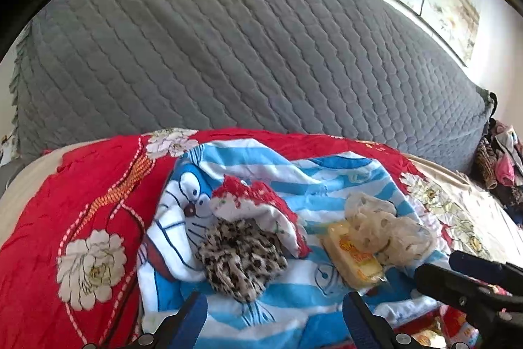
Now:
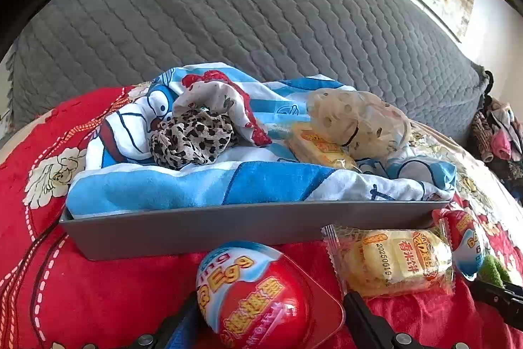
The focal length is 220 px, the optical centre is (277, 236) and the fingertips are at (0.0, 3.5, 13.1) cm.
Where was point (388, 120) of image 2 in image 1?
[418, 237]
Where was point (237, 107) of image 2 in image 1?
[289, 238]
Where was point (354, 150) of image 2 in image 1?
[384, 260]
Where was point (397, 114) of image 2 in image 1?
[428, 232]
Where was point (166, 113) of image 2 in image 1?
[198, 196]
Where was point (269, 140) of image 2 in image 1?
[309, 249]
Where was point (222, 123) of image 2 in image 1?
[276, 255]
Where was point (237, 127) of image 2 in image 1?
[285, 248]
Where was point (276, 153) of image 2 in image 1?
[315, 259]
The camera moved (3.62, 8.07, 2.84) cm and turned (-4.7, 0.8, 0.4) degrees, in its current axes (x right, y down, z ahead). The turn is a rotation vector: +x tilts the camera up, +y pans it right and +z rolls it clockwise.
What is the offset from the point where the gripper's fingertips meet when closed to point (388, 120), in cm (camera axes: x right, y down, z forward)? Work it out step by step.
Match in image 1: (418, 237)
Lens distortion: too large to triangulate
Depth ≈ 14.7 cm
Right of the camera ≈ 9.3 cm
Down from the camera ≈ -9.6 cm
Offset = (right, down, depth) - fingertips = (9.3, -9.6, 14.7) - (0.0, 3.5, 13.1) = (9.3, -13.1, 1.6) cm
Would closing now pinch that exact spot? no
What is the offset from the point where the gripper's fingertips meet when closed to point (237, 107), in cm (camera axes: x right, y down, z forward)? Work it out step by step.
Match in image 1: (289, 238)
Lens distortion: too large to triangulate
Depth ≈ 13.6 cm
Right of the camera ≈ -2.8 cm
Down from the camera ≈ -9.2 cm
Offset = (right, down, depth) - fingertips = (-2.8, -9.2, 13.6) - (0.0, 3.5, 13.1) = (-2.8, -12.7, 0.5) cm
Would closing now pinch that exact spot? no
